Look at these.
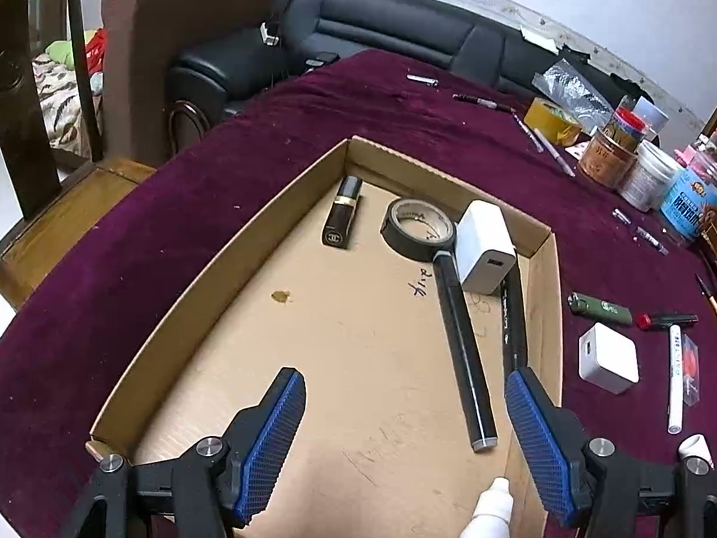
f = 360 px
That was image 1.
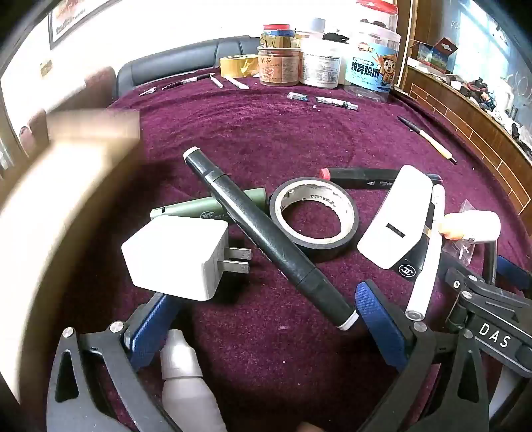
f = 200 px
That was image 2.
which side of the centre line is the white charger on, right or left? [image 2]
left
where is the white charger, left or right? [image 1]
right
